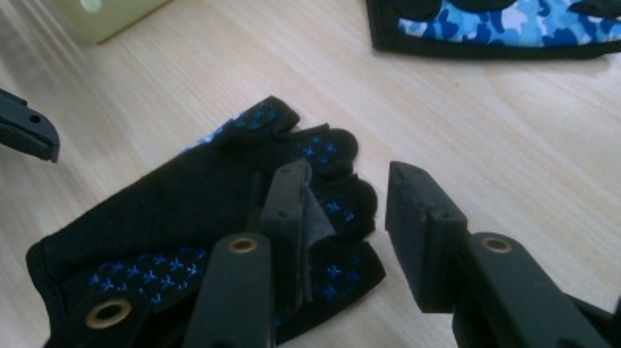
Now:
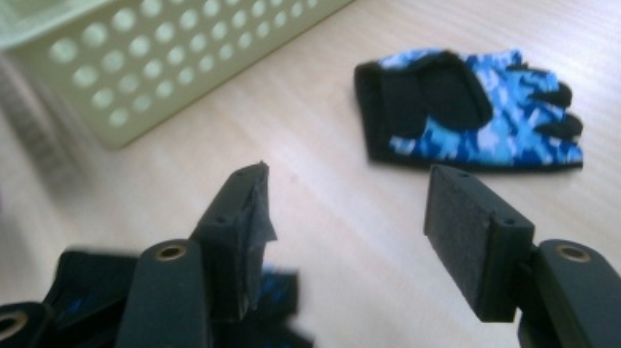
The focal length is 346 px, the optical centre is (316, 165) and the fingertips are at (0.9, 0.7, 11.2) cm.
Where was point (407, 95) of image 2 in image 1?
out of view
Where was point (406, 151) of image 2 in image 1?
[417, 33]
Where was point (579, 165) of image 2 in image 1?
out of view
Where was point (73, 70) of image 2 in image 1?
out of view
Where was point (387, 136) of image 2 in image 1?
[394, 19]
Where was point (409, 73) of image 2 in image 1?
out of view
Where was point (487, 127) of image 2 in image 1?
[513, 6]
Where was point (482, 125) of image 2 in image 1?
[507, 5]
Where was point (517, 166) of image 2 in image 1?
[547, 47]
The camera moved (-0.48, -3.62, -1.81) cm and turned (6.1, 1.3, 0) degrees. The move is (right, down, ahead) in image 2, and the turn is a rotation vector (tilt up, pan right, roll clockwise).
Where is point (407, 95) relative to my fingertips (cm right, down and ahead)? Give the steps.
Same point in image 1: out of view, so can't triangulate
Estimated depth ≈ 19.6 cm
Right of the camera = (x - centre x) · depth / focal length = (407 - 316) · 19.6 / 346 = 5.2 cm
Down from the camera = (y - centre y) · depth / focal length = (95 - 165) · 19.6 / 346 = -4.0 cm
From the fingertips = (right, down, depth) - fingertips = (5.2, -4.0, 19.6) - (0.9, 0.7, 11.2) = (4.3, -4.7, 8.4) cm
Is that point where the fingertips would close? no
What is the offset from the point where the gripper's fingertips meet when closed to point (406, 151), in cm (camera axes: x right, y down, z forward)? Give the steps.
Same point in image 1: (417, 33)
Lens distortion: small
Corrected for the turn = (417, 33) rotated by (-6.1, -1.3, 0) degrees = (405, 74)
Parallax in y = 74 - 151 = -77 px
Pixels from centre = 74 - 165 = -91 px
Depth = (focal length · move down - pixels from centre · move ahead) / parallax = (346 · (-3.62) - (-91) · (-1.81)) / (-77) = (-1252.52 - 164.71) / (-77) = -1417.23 / (-77) = 18.4 cm
Right of the camera = (x - centre x) · depth / focal length = (406 - 316) · 18.4 / 346 = 4.8 cm
Down from the camera = (y - centre y) · depth / focal length = (151 - 165) · 18.4 / 346 = -0.7 cm
From the fingertips = (right, down, depth) - fingertips = (4.8, -0.7, 18.4) - (0.9, 0.7, 11.2) = (3.9, -1.4, 7.2) cm
Is that point where the fingertips would close? no
